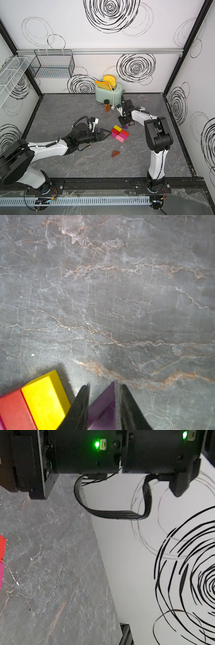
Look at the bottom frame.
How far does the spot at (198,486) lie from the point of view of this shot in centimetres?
Approx. 60.6 cm

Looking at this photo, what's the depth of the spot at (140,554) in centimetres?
Approx. 65.1 cm

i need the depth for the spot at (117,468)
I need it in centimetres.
Approx. 19.9 cm

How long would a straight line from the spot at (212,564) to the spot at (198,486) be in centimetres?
Approx. 16.6 cm

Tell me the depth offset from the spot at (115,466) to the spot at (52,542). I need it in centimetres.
Approx. 20.0 cm

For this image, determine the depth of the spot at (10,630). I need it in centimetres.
Approx. 25.7 cm

